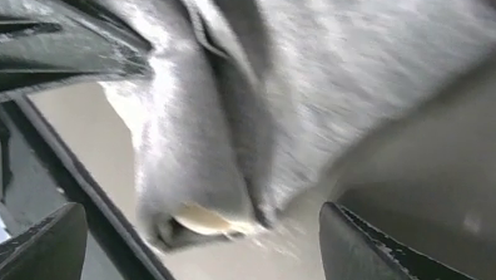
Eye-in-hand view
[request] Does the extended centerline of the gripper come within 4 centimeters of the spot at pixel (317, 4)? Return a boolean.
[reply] False
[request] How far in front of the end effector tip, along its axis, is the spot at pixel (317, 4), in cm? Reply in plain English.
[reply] The approach depth from the fingertips to the spot at pixel (317, 4) is about 2.1 centimeters.
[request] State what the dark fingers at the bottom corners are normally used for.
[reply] gripping and holding objects
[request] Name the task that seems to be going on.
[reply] handling or folding cloth
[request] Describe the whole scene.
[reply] A soft grey piece of fabric lies bunched and folded across a smooth, pale surface, with a dark strip along the left side. A dark, narrow object reaches in from the upper left and touches the fabric. Two dark gripper fingers show at the bottom corners, and the picture is somewhat blurry.
